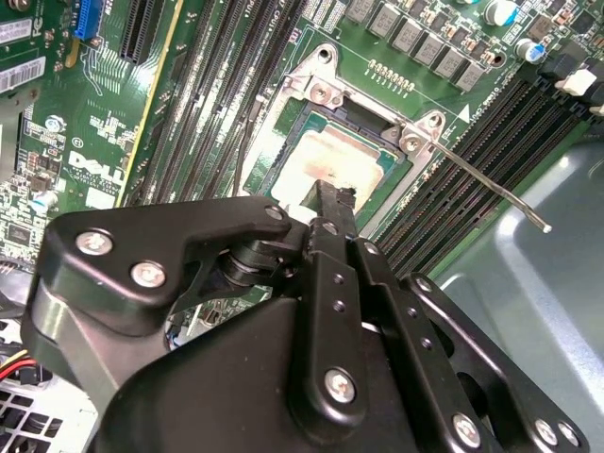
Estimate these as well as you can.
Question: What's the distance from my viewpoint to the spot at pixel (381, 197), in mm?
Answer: 185

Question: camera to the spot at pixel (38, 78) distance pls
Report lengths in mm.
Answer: 128

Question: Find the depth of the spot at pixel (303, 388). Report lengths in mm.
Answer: 61

